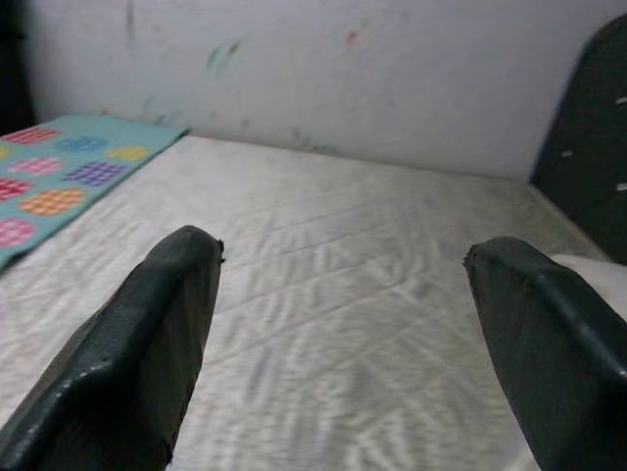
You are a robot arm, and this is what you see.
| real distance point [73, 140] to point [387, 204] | 973 mm |
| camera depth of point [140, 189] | 1009 mm |
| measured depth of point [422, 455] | 486 mm |
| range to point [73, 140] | 1220 mm |
